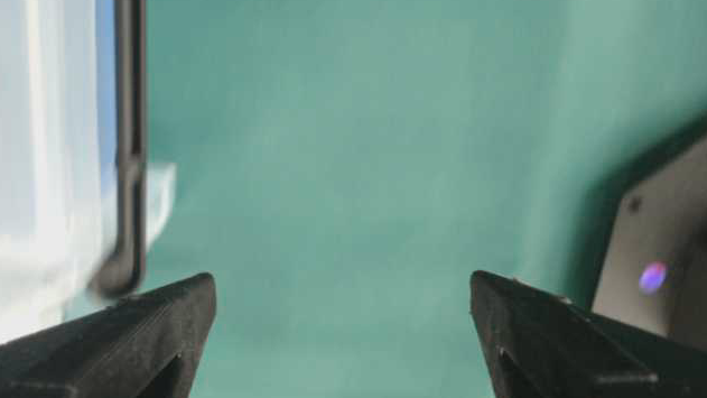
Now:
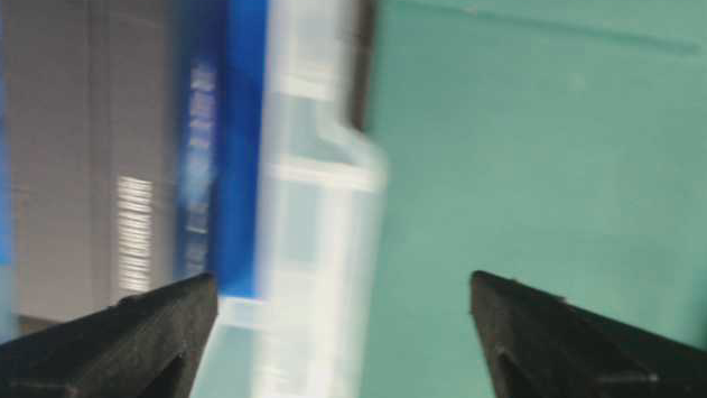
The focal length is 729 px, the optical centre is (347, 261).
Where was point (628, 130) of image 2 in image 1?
[472, 12]
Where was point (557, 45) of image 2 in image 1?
out of view
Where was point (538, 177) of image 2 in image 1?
[387, 68]
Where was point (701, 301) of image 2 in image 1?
[568, 194]
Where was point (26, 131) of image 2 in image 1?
out of view
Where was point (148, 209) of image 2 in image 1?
out of view
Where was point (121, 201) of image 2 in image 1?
out of view
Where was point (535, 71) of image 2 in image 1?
out of view
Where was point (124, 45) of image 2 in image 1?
out of view
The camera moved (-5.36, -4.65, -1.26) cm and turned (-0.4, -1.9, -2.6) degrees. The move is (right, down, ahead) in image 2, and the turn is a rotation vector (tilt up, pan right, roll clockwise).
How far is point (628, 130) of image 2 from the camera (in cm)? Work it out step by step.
Match in image 1: (472, 12)
Lens distortion: small
With the camera's turn undone = (472, 12) rotated by (0.4, 1.9, 2.6) degrees = (509, 11)
Disparity in x = 509 - 628 = -119 px
Pixels from centre = 509 - 347 = 162 px
Depth = (focal length · move right - pixels from centre · move ahead) / disparity = (729 · (-5.36) - 162 · (-1.26)) / (-119) = (-3907.44 - (-204.12)) / (-119) = -3703.32 / (-119) = 31.1 cm
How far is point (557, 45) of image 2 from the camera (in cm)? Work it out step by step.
Match in image 1: out of view, so can't triangulate
Depth ≈ 30.0 cm
